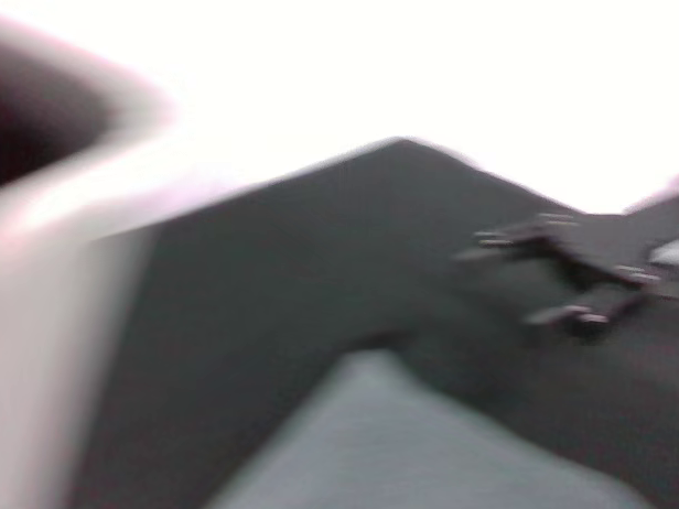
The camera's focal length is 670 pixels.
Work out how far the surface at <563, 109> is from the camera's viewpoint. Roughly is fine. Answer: 78 centimeters
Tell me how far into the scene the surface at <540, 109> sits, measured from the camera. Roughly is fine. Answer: 79 centimeters
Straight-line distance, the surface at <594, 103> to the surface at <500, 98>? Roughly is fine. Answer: 10 centimeters
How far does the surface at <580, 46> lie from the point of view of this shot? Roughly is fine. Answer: 76 centimeters
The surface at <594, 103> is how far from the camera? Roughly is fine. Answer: 77 centimeters
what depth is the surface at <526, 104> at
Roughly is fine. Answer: 80 centimeters
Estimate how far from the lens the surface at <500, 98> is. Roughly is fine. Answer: 80 centimeters
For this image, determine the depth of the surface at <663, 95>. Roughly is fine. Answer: 74 centimeters
